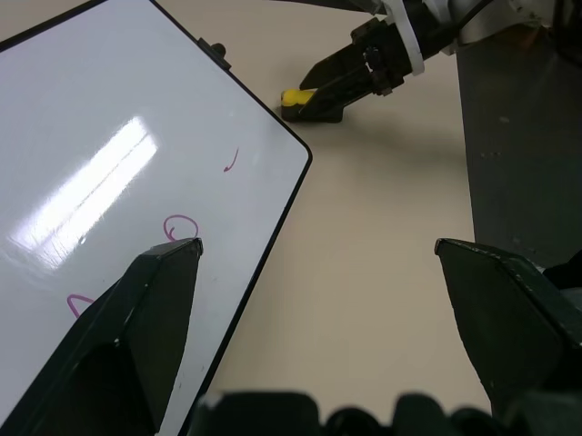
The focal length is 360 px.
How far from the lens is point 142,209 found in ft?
0.668

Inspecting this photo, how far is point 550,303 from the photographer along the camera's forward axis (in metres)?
0.064

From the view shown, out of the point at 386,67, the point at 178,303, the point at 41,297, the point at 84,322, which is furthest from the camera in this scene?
the point at 386,67

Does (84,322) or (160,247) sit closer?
(84,322)

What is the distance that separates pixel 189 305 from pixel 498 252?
0.076 m

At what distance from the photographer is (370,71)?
0.980 ft

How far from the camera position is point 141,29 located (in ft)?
0.803

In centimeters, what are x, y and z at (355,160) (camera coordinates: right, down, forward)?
(6.2, -5.7, 34.5)

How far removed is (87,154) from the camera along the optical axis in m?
0.192

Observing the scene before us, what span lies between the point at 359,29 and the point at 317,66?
0.051m

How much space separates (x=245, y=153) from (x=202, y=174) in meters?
0.045

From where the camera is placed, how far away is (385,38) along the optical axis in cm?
28.8

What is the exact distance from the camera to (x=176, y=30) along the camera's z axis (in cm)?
26.7

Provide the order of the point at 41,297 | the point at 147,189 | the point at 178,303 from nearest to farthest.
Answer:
1. the point at 178,303
2. the point at 41,297
3. the point at 147,189

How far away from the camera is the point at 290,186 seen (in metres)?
0.289

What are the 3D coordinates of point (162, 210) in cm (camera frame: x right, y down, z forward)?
(-7.6, -0.5, 21.2)

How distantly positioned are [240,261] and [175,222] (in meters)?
0.048

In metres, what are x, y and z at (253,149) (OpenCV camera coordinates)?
(-0.029, -0.054, 0.278)

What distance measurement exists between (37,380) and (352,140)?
33.7 centimetres

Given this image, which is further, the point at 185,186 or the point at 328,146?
the point at 328,146

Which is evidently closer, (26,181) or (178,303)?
(178,303)

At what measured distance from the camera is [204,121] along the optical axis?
0.256 m
